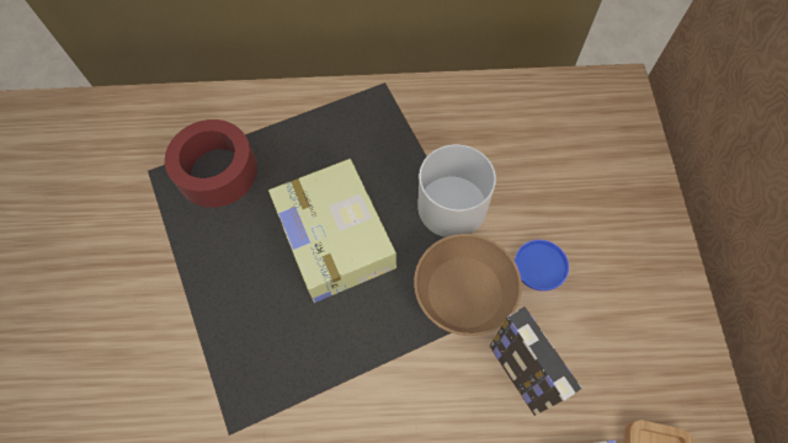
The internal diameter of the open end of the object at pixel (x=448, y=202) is 0.09m.
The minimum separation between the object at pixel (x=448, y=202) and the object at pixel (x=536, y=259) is 0.06m.
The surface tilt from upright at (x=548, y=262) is 90 deg.
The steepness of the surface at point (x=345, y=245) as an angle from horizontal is 0 deg.
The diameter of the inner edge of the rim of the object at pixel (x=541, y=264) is 0.07m.
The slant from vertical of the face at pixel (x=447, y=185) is 90 deg.
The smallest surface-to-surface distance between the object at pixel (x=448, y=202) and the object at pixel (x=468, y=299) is 0.01m.
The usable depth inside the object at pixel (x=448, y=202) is 0.08m.
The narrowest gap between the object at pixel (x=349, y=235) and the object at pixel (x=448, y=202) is 0.06m.
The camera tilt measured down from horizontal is 65 deg.
